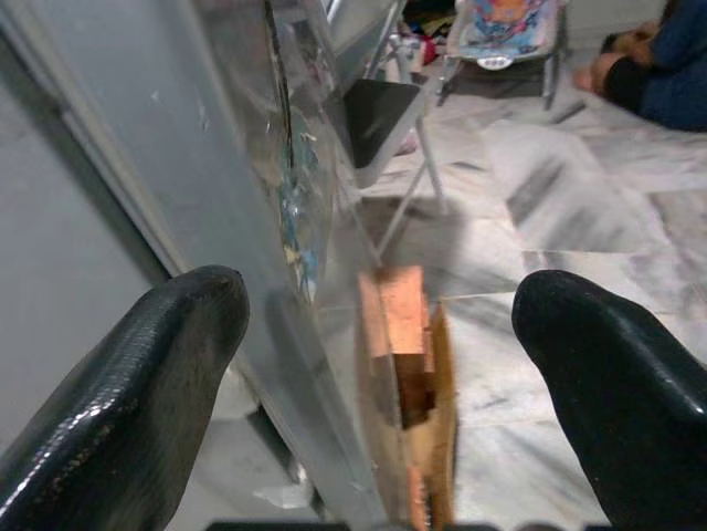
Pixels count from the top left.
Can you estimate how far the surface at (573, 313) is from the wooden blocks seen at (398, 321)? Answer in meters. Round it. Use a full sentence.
The real-world distance between the wooden blocks seen at (398, 321) and the surface at (573, 313) is approximately 0.73 meters.
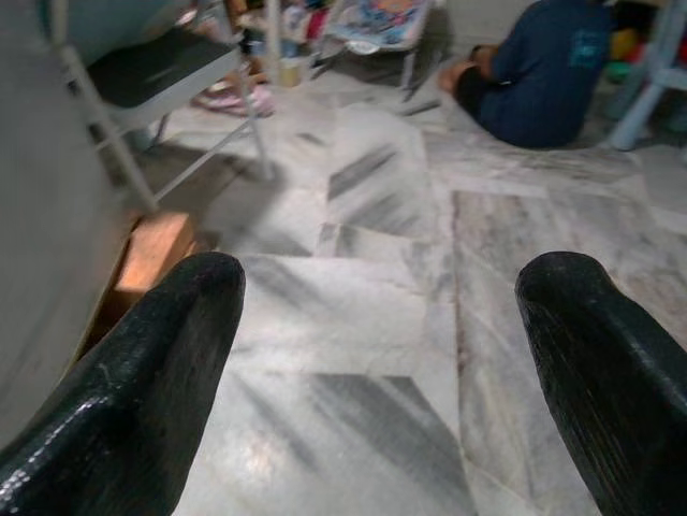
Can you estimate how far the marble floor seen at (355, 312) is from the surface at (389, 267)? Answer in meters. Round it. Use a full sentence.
The real-world distance between the surface at (389, 267) and the marble floor seen at (355, 312) is approximately 0.17 meters.
